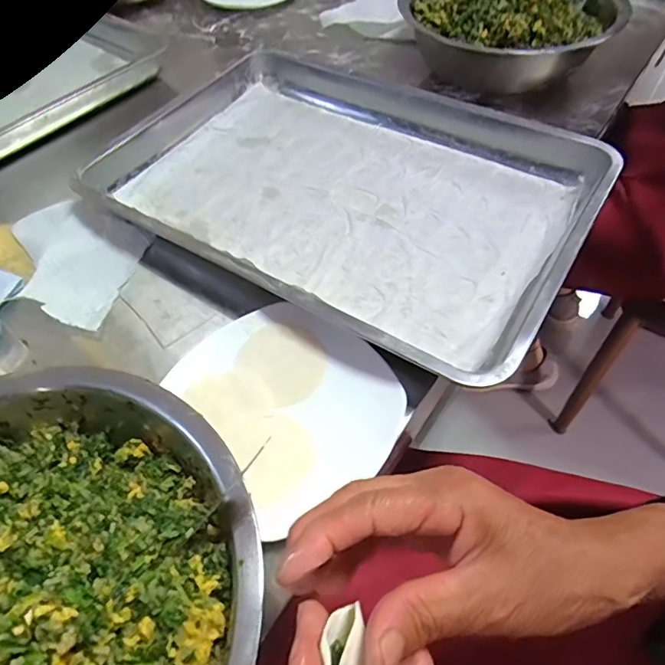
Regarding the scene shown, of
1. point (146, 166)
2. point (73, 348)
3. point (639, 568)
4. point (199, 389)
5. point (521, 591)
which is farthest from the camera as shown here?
point (146, 166)

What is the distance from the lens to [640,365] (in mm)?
965

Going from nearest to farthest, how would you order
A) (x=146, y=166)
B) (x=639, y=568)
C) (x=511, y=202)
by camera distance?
(x=639, y=568) < (x=511, y=202) < (x=146, y=166)

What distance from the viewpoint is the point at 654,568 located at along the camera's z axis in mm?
224

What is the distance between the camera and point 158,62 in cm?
70.3

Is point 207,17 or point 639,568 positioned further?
point 207,17

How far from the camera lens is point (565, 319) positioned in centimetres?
111.8

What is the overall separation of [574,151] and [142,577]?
1.788 feet

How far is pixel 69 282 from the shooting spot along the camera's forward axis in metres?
0.49

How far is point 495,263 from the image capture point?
48.9cm

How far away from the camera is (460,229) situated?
51.1 cm

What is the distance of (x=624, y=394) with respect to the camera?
3.345 feet

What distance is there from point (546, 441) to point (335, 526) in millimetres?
927

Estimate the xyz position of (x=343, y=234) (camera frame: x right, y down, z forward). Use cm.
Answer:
(1.2, -10.3, 51.5)

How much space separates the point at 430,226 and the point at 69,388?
36.7 centimetres

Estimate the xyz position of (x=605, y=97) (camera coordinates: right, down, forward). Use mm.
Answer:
(372, -320, 672)

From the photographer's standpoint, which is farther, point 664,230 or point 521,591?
point 664,230

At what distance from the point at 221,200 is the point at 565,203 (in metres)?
0.37

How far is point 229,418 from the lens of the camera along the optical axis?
386 mm

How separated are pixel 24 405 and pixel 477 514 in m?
0.30

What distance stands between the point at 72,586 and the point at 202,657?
0.247ft

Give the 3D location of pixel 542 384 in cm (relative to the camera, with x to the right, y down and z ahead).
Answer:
(43.1, 10.8, 101.5)

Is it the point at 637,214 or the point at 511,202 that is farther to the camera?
the point at 637,214
